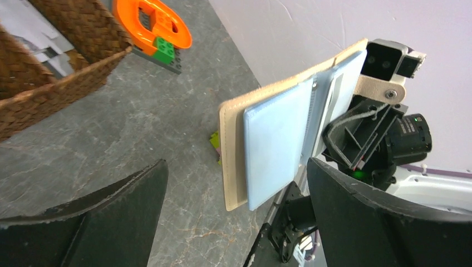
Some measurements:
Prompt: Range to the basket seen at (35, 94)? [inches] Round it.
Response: About 7 inches

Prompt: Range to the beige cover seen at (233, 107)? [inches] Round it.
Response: About 5 inches

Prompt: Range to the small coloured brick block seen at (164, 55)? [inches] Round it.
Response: About 15 inches

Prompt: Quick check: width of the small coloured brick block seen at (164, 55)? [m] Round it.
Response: About 0.03 metres

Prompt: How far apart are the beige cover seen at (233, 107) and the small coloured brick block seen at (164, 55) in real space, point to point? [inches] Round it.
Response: About 12 inches

